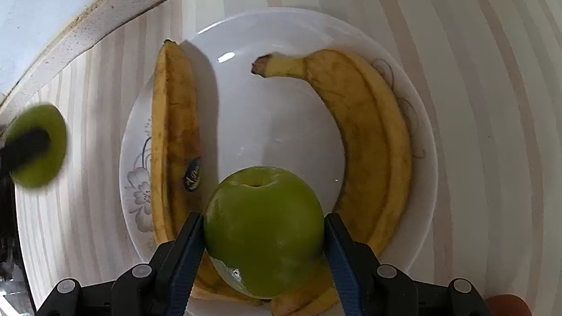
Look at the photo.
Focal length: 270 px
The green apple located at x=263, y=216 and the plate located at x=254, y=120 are 9.1 centimetres apart.
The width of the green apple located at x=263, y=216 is 5.0 centimetres.
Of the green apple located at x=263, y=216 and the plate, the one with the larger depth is the plate.
